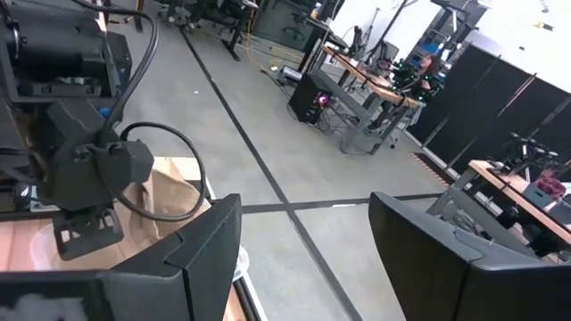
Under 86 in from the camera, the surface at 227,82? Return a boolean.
false
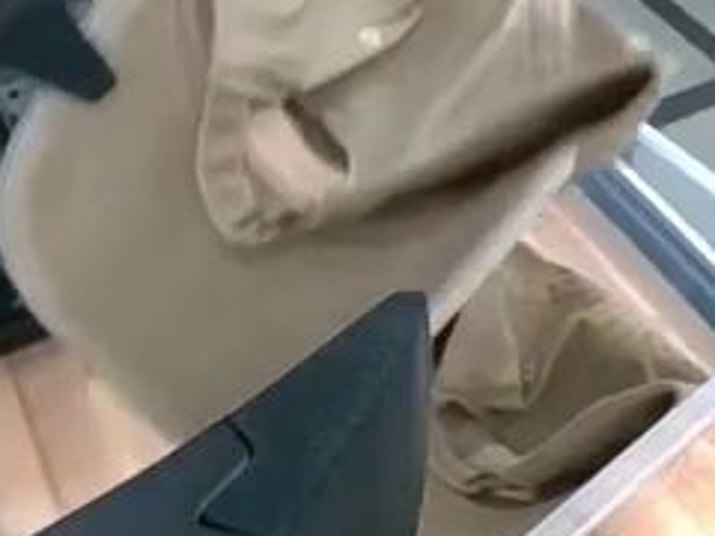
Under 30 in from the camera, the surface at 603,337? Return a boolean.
true
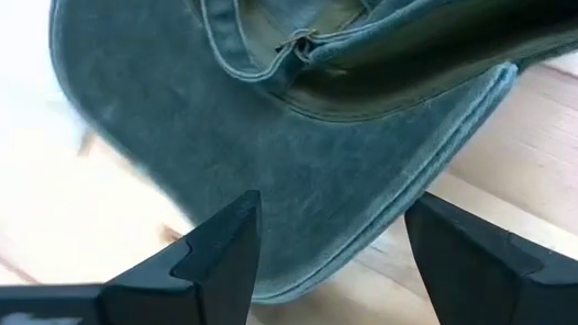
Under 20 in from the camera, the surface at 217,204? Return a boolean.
true
